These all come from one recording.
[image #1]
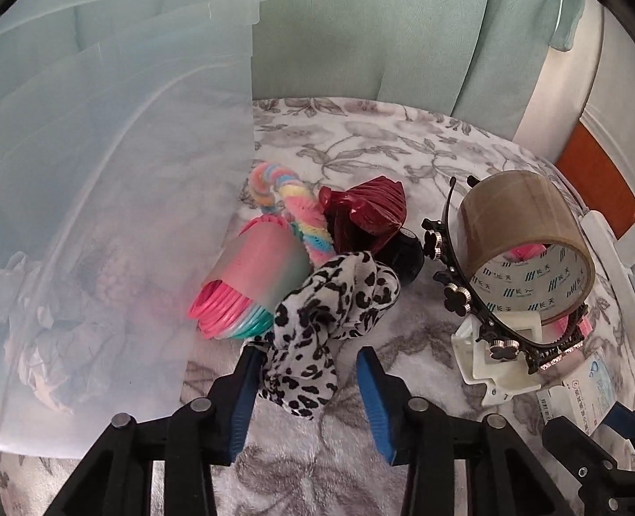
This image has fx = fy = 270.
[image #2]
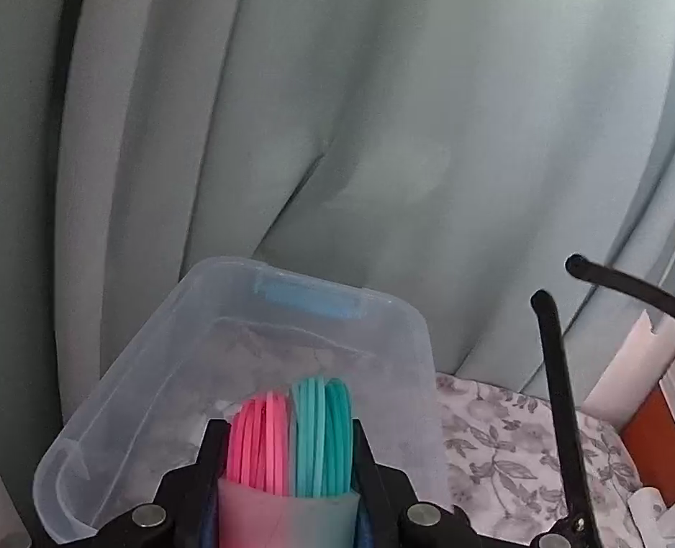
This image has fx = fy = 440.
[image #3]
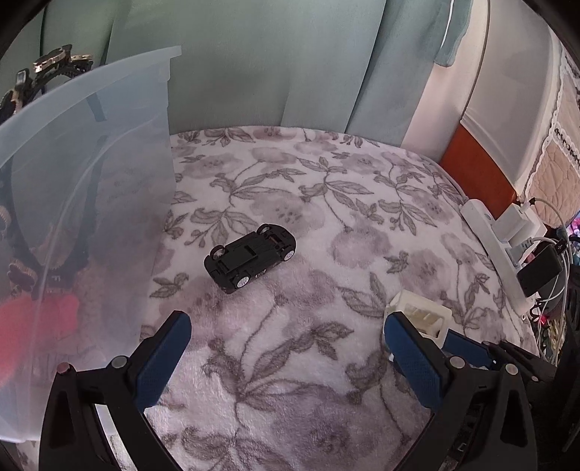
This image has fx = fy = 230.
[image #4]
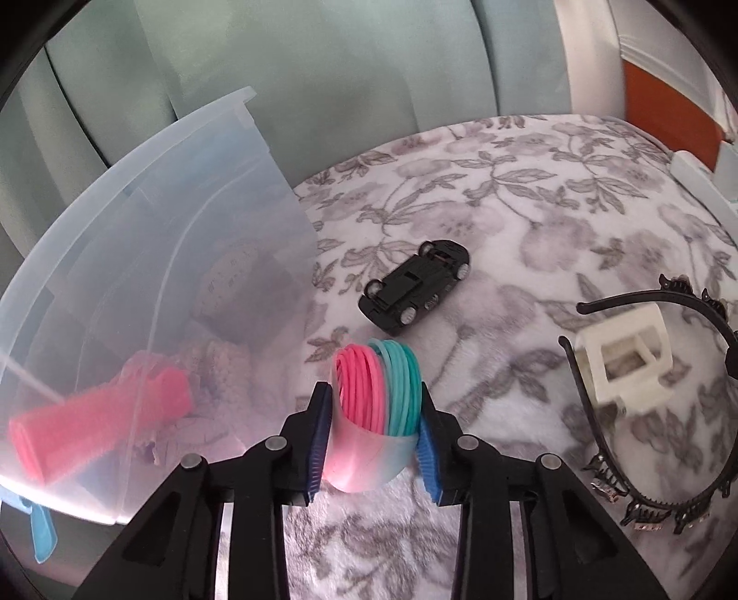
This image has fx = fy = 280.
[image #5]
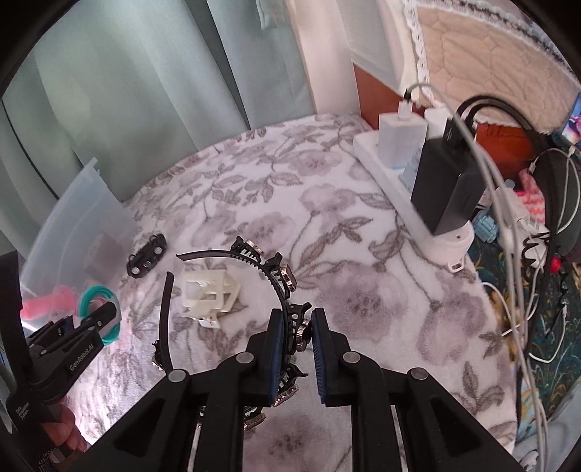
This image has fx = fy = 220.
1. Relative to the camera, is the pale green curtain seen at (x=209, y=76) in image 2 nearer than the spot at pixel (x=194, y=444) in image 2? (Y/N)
Y
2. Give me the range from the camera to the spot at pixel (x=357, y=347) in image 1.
5.4 in, roughly.
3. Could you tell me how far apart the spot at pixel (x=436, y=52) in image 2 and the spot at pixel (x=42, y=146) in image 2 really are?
Around 13.3 in, point to point.
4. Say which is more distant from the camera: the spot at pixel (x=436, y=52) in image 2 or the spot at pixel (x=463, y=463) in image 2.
My answer is the spot at pixel (x=463, y=463) in image 2.
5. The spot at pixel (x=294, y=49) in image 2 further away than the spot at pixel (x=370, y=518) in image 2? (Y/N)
Y
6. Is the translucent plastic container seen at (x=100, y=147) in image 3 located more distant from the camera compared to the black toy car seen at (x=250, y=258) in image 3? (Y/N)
N
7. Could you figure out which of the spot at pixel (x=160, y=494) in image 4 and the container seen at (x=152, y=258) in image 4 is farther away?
That's the container seen at (x=152, y=258) in image 4.
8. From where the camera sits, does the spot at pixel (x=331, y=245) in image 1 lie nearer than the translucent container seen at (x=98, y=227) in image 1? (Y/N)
N
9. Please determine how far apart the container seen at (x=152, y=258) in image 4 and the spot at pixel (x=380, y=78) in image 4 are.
~12.1 in
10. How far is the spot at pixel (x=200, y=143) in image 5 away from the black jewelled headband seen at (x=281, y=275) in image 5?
~15.1 in
